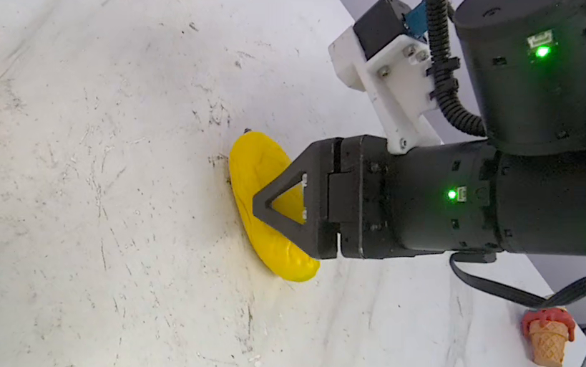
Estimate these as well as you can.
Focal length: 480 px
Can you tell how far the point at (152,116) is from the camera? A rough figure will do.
15 in or so.
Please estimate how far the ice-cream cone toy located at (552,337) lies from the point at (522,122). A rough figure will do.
That's roughly 15 in.
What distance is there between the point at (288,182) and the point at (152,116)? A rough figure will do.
Best guess: 5 in.
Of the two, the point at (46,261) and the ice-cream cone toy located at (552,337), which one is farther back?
I think the ice-cream cone toy located at (552,337).
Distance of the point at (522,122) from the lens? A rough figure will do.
Around 9 in.
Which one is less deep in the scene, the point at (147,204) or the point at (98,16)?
The point at (147,204), I think.
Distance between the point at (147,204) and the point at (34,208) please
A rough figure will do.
I get 3 in.
